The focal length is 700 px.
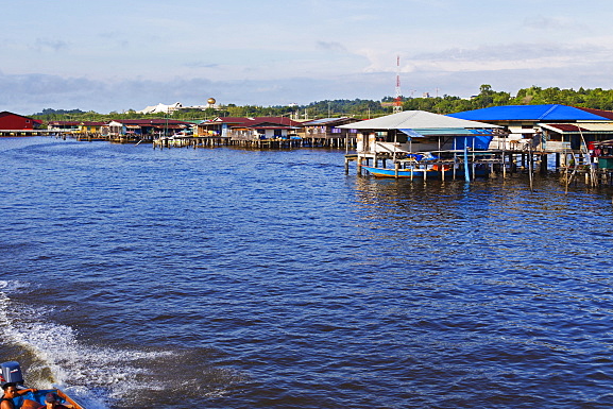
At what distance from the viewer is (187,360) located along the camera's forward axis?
19435 mm

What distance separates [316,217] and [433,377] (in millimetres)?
26352

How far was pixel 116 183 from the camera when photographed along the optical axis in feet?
224

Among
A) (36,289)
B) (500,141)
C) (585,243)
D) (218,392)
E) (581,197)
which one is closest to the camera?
(218,392)

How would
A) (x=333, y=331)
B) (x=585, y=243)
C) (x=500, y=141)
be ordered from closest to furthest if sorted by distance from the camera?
(x=333, y=331), (x=585, y=243), (x=500, y=141)

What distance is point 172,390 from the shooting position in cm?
1753

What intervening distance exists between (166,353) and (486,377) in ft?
28.7

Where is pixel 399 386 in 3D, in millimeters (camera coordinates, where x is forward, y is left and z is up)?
(18070, -2354, -4605)

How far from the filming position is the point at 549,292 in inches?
1041

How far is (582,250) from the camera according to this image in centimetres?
3386

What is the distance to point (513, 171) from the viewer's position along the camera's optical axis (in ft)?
238

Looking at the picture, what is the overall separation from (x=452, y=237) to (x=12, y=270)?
21.8 metres

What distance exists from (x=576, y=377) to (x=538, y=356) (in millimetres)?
1502

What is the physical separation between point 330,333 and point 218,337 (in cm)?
347

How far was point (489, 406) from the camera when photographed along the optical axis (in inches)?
668

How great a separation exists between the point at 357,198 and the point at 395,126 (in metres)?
13.3

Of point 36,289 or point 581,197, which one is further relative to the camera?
point 581,197

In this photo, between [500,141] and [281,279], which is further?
[500,141]

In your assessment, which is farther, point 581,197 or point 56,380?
point 581,197

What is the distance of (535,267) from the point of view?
30496mm

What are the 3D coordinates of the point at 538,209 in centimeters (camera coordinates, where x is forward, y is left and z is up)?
(4727, -1527, -33)

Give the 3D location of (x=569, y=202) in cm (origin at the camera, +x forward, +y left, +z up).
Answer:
(5057, -1855, 17)

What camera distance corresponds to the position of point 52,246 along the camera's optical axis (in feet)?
112
